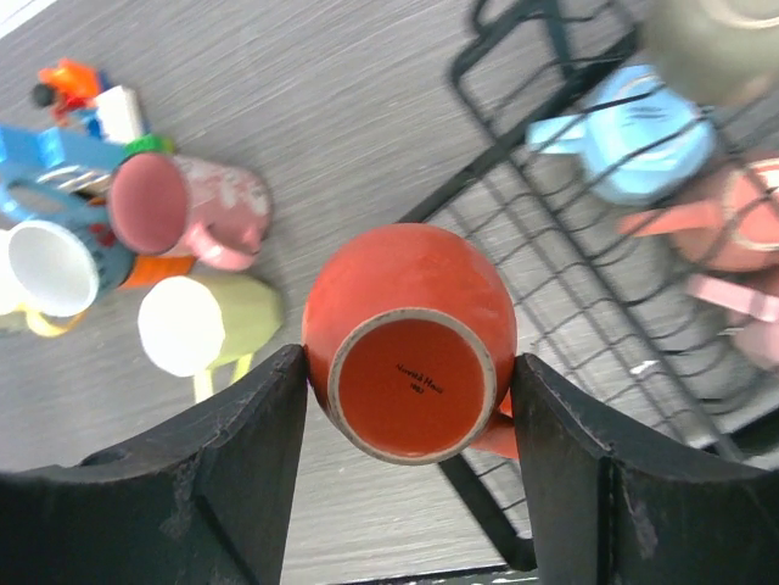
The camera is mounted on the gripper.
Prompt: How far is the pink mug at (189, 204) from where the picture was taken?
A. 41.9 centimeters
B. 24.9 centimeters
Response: A. 41.9 centimeters

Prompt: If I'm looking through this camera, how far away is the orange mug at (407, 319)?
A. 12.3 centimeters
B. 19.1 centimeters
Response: A. 12.3 centimeters

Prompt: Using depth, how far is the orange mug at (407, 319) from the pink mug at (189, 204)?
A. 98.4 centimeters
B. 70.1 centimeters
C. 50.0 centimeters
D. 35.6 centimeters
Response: D. 35.6 centimeters

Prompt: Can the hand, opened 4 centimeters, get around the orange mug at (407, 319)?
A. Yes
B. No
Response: B. No

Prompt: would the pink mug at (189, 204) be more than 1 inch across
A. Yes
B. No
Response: A. Yes

